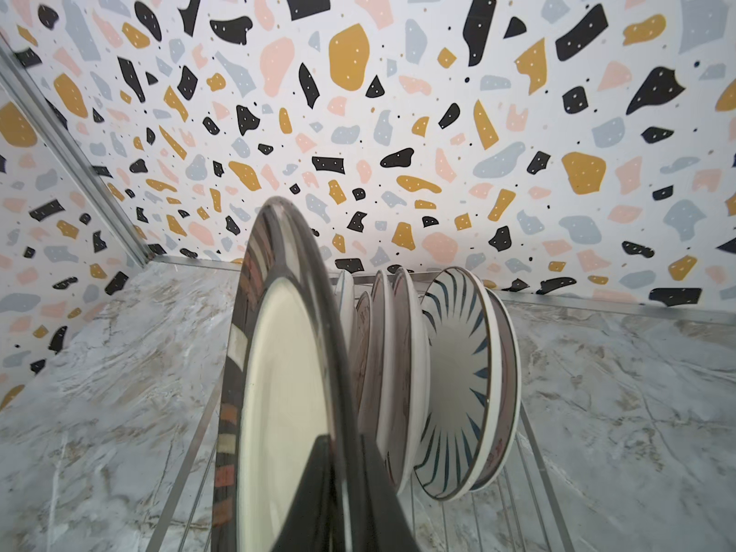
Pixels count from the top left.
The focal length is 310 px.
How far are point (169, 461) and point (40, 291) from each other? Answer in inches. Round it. Approximately 18 inches.
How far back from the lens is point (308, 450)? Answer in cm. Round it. Approximately 14 centimeters.
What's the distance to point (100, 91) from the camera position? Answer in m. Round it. Approximately 0.48 meters.
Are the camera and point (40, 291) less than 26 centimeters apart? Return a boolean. False
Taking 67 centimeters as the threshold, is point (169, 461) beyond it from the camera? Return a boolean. False
